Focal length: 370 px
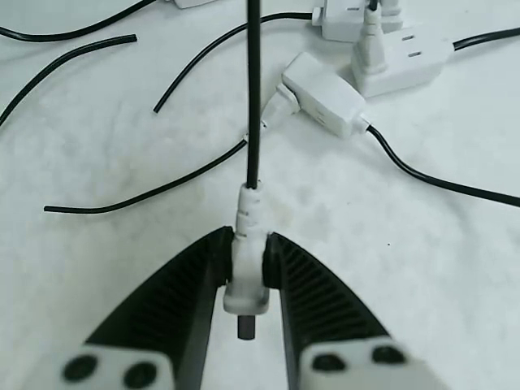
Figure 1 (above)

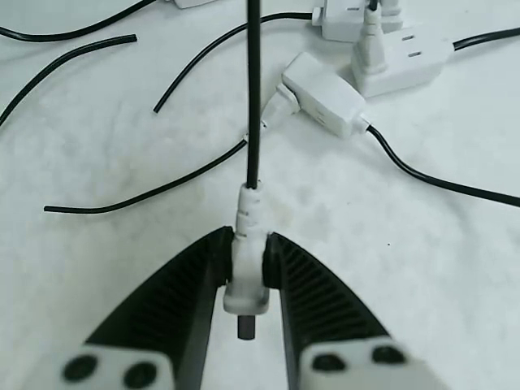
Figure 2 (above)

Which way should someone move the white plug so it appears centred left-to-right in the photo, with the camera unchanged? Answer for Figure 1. left
